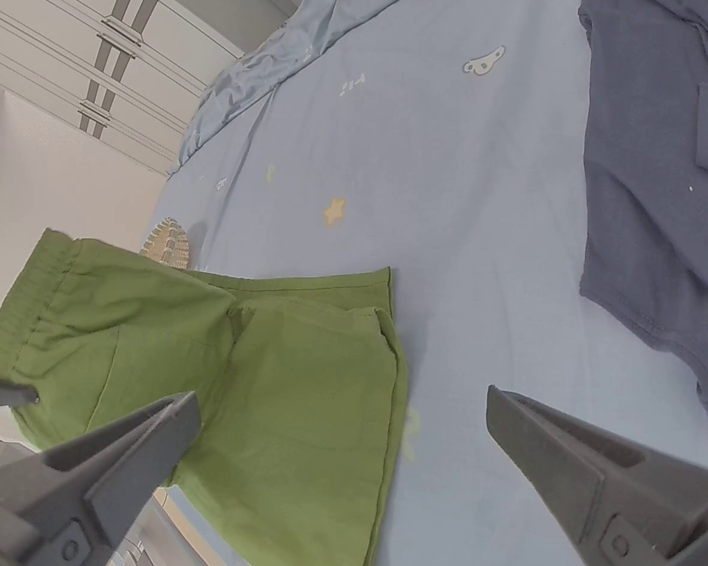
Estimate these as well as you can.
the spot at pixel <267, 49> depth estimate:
68.4 cm
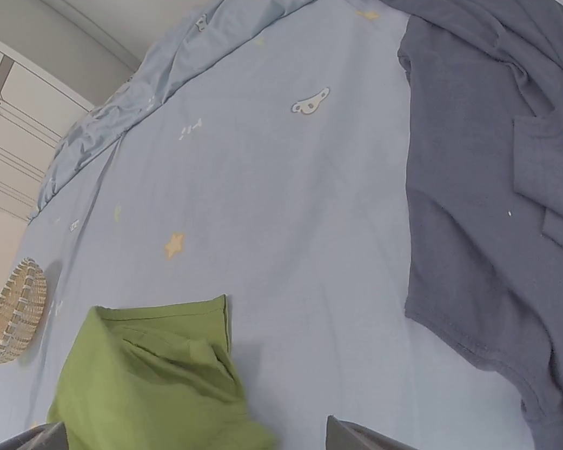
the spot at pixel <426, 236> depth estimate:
18.9 cm
